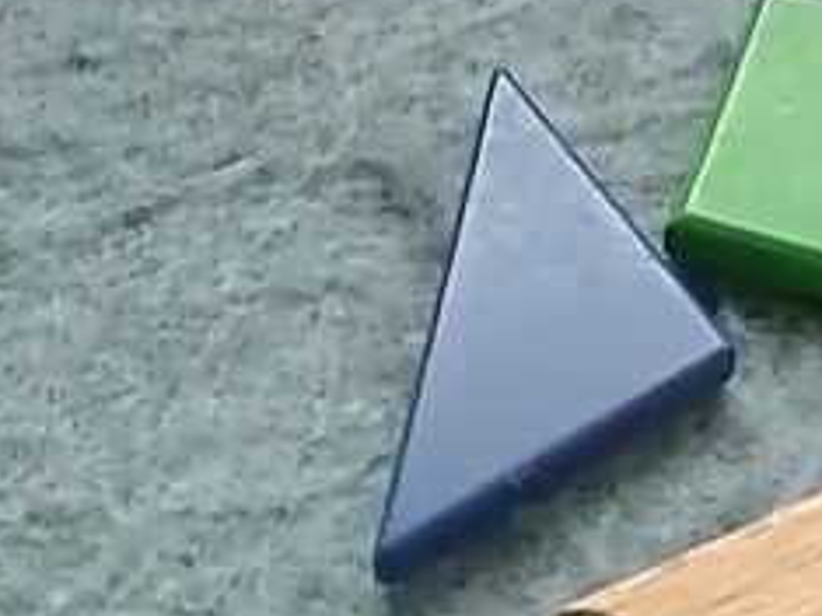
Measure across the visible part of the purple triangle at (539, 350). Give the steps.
Actual size ≈ 3.1 cm
Endpoints: (431, 324), (710, 393)
Apparent size = √((710 - 431)² + (393 - 324)²) = 287 px
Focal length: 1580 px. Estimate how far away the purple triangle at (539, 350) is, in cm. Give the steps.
Distance from the camera = focal length × actual size / apparent size = 1580 × 3.1 / 287 = 17.1 cm
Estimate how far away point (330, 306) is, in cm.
19.3
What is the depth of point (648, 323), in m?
0.174
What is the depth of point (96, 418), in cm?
19.4
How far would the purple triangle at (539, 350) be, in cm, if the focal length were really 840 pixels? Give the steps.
Distance from the camera = focal length × actual size / apparent size = 840 × 3.1 / 287 = 9.1 cm
